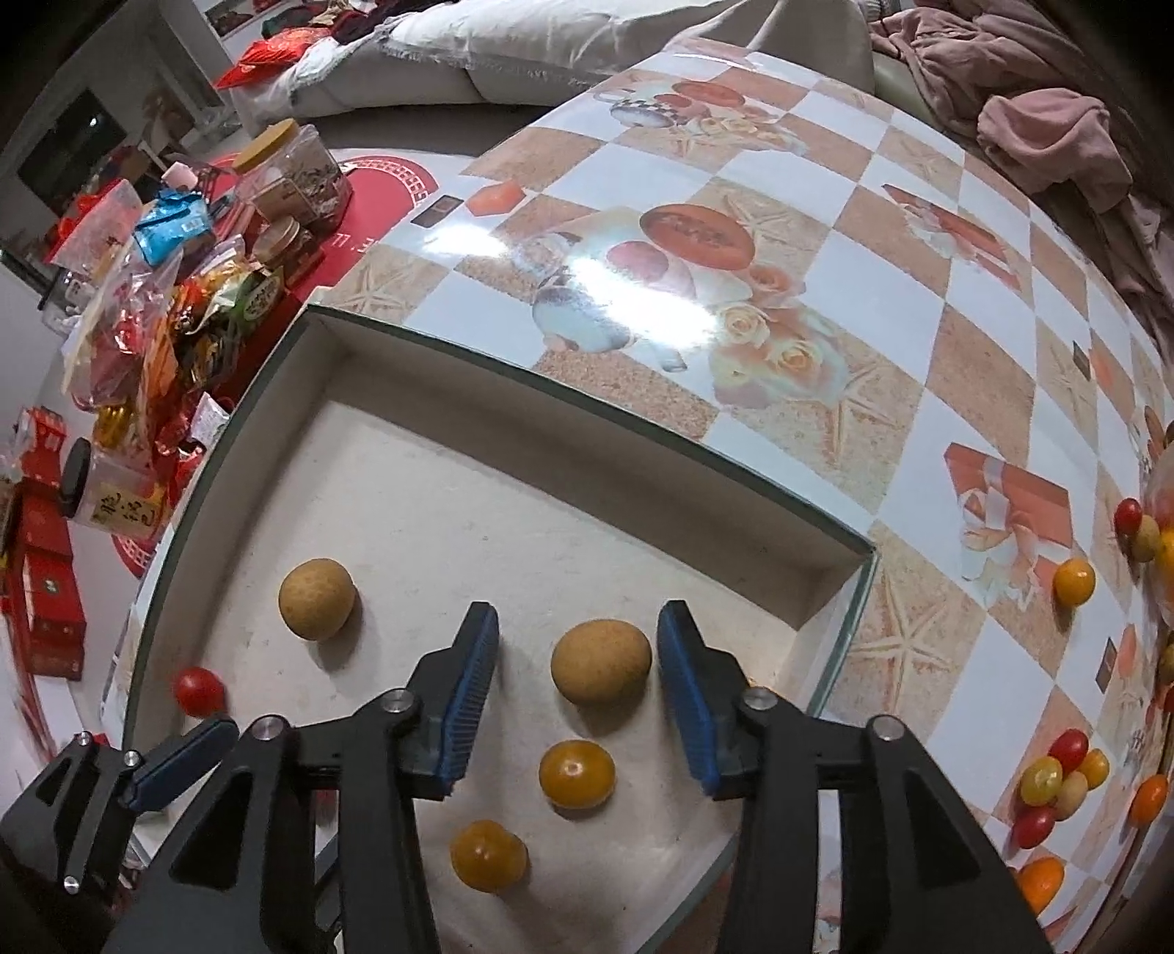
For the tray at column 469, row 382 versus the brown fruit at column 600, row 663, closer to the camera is the brown fruit.
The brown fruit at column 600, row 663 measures 1.0 inches across.
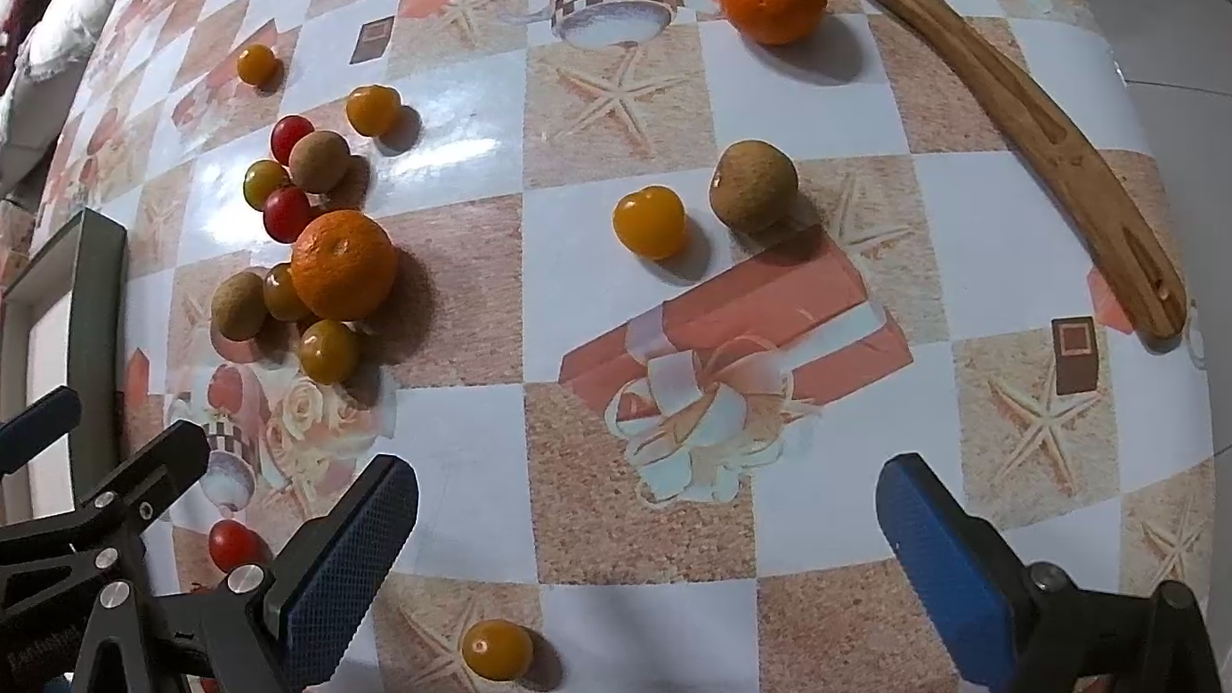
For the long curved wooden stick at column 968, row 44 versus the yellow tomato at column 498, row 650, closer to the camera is the yellow tomato.
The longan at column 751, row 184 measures 1.0 inches across.
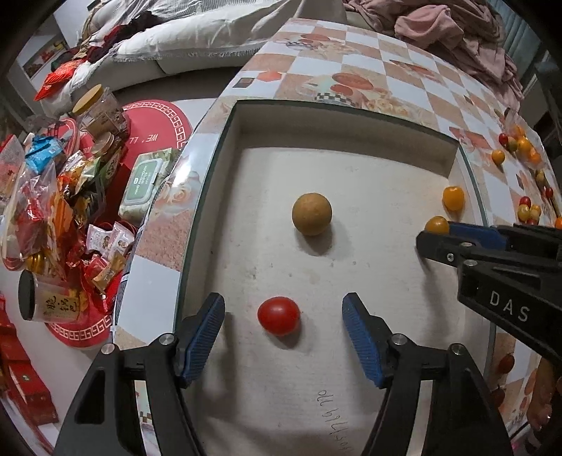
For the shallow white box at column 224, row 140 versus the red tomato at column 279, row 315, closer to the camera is the red tomato.
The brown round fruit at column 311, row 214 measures 1.0 inches across.
